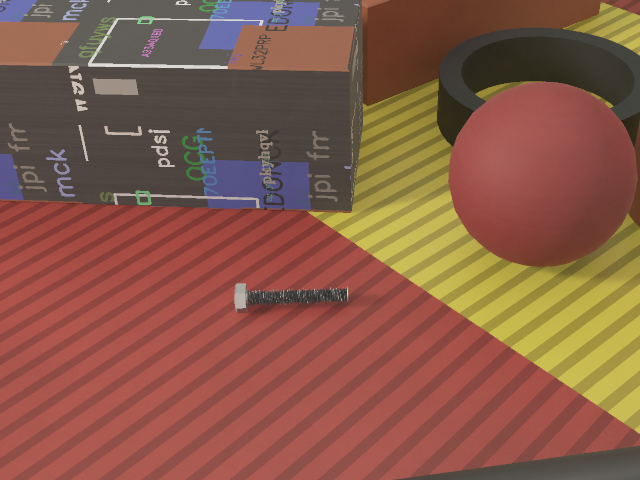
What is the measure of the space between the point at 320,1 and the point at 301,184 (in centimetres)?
7.9

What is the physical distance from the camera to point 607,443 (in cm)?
29.2

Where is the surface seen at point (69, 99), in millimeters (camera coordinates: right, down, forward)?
(-97, -54, 370)

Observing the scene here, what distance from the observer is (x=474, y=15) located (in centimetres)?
47.1

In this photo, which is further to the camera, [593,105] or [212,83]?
[212,83]

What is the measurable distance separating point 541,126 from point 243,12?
0.140 m

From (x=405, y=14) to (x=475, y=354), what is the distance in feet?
0.612

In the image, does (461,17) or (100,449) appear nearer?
(100,449)

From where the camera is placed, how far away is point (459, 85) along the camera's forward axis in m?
0.423

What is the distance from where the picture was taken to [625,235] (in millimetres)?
373

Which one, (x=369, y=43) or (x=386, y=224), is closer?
(x=386, y=224)

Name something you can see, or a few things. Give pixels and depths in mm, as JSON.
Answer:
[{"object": "bolt", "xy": [285, 296], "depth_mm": 341}]

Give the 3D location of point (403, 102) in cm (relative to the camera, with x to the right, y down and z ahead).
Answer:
(4.0, -6.6, 46.1)

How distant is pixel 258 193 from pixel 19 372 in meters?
0.119

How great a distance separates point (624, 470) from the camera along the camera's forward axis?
252mm

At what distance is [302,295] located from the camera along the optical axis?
341 mm

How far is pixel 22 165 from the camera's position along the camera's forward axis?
39.2 cm

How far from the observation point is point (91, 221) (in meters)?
0.392
